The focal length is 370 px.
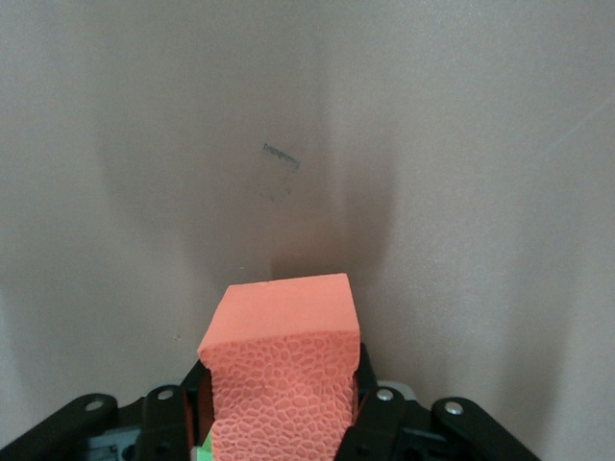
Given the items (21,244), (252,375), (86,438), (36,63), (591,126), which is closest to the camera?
(86,438)

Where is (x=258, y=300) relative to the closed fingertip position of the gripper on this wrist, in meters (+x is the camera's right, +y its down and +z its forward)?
(-0.012, -0.033, 0.000)

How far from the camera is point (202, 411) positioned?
0.129 m

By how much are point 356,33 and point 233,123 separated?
0.071 meters

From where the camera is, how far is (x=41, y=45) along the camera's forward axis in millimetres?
183

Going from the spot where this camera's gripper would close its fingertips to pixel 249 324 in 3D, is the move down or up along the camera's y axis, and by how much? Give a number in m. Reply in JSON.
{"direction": "up", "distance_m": 0.028}

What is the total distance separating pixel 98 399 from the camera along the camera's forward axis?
4.38 inches

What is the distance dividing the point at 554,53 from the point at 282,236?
0.483 feet

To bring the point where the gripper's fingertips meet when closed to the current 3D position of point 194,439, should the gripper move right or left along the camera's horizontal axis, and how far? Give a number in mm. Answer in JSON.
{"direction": "left", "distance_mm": 28}

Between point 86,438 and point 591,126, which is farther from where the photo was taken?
point 591,126

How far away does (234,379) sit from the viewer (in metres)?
0.132

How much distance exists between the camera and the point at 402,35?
164mm

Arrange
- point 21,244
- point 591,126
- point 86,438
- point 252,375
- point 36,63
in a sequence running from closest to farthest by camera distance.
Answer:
1. point 86,438
2. point 252,375
3. point 591,126
4. point 36,63
5. point 21,244

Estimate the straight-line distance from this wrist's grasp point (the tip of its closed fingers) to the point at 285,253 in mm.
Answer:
61

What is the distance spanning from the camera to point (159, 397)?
11.4 centimetres

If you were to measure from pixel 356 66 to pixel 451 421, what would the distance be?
146 millimetres

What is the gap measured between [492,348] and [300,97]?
16.0 centimetres

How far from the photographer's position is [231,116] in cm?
18.1

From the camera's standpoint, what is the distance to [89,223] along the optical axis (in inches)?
7.99

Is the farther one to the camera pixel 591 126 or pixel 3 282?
pixel 3 282

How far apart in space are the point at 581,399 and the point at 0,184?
0.334 meters

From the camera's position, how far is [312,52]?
0.170m

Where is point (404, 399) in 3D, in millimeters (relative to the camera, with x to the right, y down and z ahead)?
(28, 50, 113)

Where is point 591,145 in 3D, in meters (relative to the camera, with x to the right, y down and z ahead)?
(0.126, -0.040, 0.165)

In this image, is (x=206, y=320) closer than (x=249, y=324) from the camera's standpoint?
No

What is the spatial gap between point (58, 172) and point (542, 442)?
0.301 m

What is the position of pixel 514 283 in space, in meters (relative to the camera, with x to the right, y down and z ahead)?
(0.101, 0.024, 0.184)
